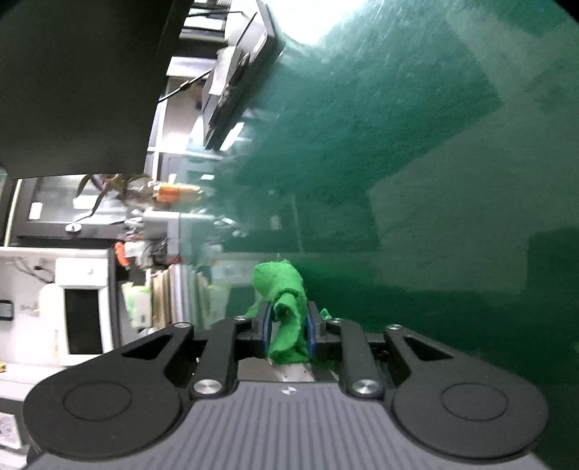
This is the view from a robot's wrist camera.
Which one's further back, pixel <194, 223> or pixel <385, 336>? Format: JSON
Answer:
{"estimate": "pixel <194, 223>"}
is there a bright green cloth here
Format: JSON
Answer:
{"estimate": true}
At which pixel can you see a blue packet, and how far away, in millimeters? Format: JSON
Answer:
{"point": null, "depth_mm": null}
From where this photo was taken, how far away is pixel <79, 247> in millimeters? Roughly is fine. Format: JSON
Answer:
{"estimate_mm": 928}
